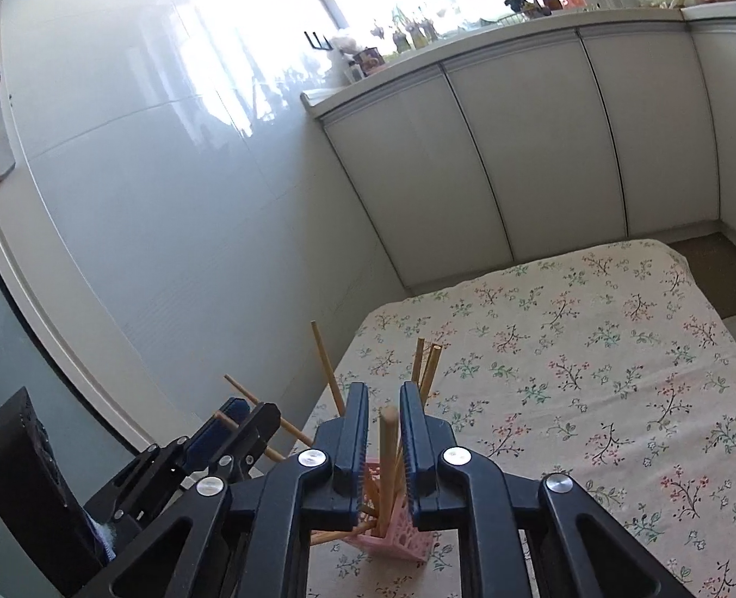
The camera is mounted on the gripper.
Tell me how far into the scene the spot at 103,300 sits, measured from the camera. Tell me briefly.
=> The depth of the spot at 103,300 is 35.5 centimetres.
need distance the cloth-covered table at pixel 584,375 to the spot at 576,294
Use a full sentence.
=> The estimated distance from the spot at 576,294 to the cloth-covered table at pixel 584,375 is 15.2 centimetres.
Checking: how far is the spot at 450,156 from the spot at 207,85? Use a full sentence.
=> As the crow flies, the spot at 450,156 to the spot at 207,85 is 66.9 centimetres.
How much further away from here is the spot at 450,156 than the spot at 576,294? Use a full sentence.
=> The depth of the spot at 450,156 minus the depth of the spot at 576,294 comes out to 43.9 centimetres.
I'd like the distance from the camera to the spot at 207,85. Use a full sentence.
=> The estimated depth of the spot at 207,85 from the camera is 56.0 centimetres.
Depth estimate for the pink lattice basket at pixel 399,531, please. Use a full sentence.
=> The camera sees the pink lattice basket at pixel 399,531 at a depth of 21.6 centimetres.
